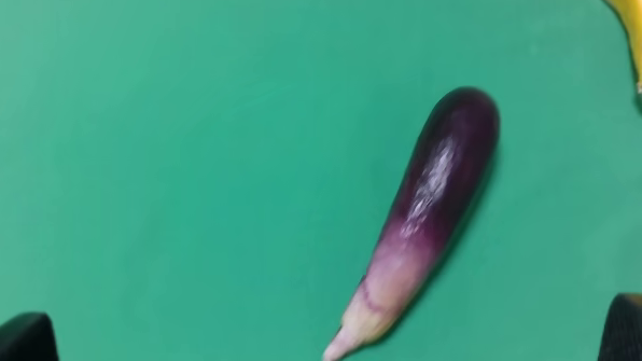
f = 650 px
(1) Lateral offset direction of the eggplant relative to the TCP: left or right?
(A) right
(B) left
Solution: A
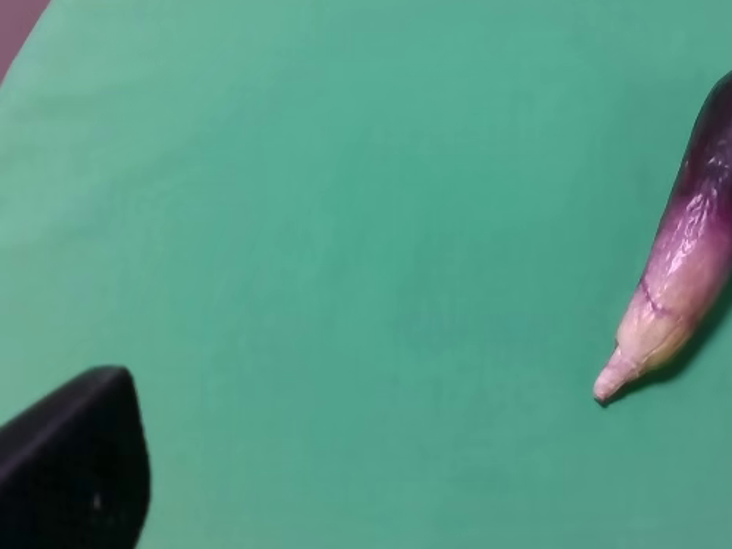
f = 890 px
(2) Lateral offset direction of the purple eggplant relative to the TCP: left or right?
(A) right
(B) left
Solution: A
